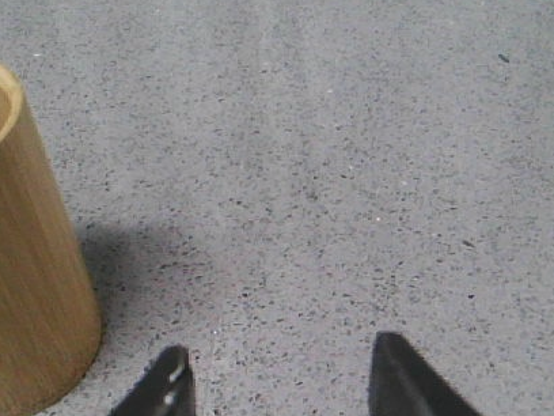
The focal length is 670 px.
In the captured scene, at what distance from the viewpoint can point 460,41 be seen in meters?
0.47

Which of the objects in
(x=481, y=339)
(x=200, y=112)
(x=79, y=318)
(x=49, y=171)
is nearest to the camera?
(x=49, y=171)

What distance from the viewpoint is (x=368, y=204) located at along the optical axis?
362 mm

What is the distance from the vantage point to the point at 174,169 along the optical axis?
385 mm

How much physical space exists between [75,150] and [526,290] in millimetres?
261

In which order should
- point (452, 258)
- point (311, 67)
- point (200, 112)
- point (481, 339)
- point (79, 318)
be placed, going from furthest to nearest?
point (311, 67), point (200, 112), point (452, 258), point (481, 339), point (79, 318)

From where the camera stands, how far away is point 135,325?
31.0cm

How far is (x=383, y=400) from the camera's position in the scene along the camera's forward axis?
10.0 cm

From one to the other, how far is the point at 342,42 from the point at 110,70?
0.16 metres

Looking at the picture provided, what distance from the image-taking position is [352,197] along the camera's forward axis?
366 millimetres

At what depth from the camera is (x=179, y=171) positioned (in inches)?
15.06

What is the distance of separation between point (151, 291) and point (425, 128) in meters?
0.19

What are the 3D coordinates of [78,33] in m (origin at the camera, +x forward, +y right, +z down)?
(0.487, -0.144, -0.127)

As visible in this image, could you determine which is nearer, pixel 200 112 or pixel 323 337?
pixel 323 337

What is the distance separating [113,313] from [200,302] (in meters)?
0.04

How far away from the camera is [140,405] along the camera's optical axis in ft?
0.29

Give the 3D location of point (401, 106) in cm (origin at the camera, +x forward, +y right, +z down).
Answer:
(42.1, 7.8, -6.4)

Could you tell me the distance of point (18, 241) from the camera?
223mm

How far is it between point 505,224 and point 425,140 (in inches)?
2.96

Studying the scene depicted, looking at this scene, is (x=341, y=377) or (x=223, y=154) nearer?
(x=341, y=377)

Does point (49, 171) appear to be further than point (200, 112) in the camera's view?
No

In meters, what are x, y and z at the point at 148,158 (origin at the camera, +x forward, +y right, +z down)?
(0.391, -0.075, -0.029)

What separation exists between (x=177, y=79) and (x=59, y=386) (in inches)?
9.16
